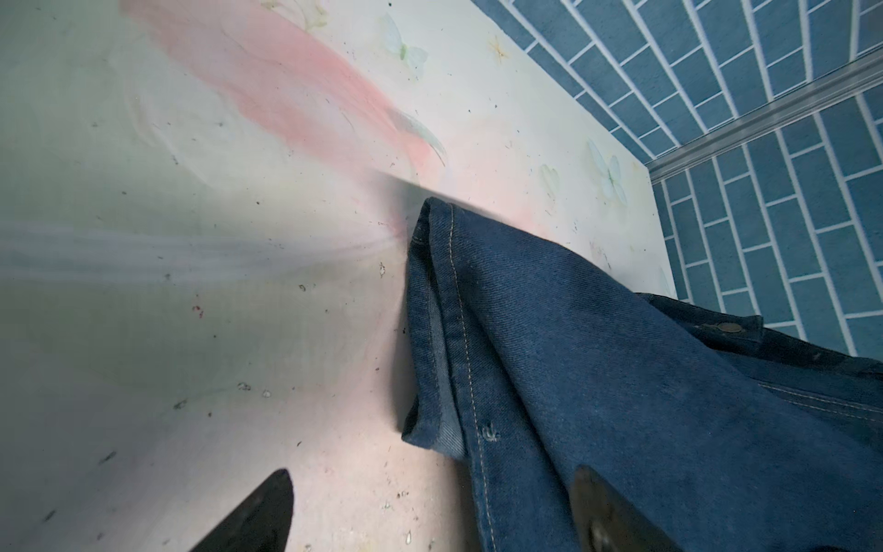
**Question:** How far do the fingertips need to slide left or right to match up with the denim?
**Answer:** The side-to-side move that centers the gripper on the denim is 79 mm to the right.

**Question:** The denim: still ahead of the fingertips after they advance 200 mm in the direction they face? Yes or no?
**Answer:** No

